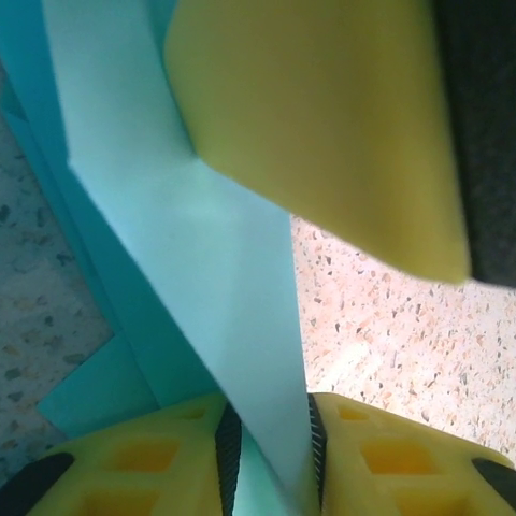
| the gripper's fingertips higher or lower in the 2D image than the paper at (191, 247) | lower |
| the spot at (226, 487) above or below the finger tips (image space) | below |
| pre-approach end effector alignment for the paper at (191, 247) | left by 0 inches, then up by 2 inches |
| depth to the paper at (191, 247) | 2 inches |
